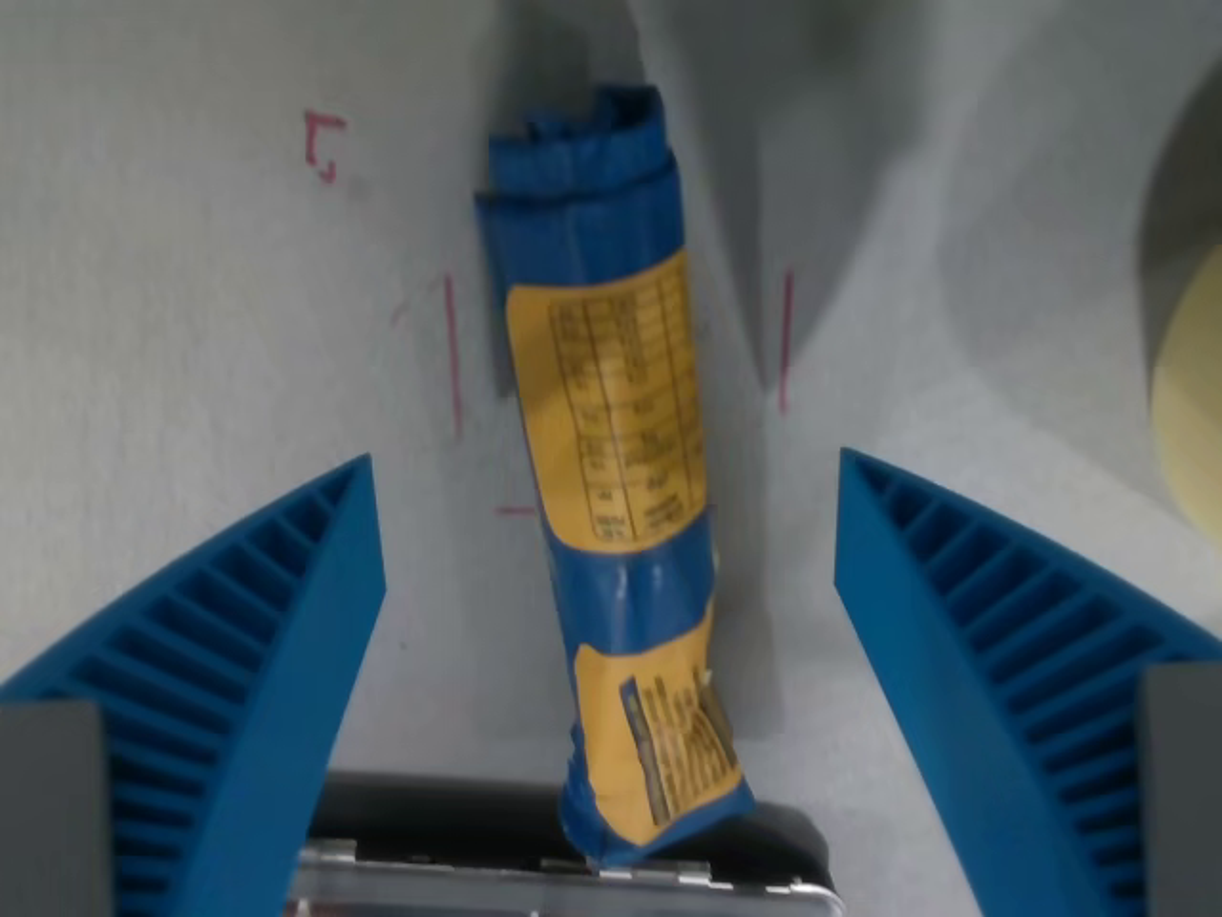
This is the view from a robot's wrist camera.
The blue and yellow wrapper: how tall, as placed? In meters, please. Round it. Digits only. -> 0.04
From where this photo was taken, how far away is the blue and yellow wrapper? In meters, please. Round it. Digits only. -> 0.18
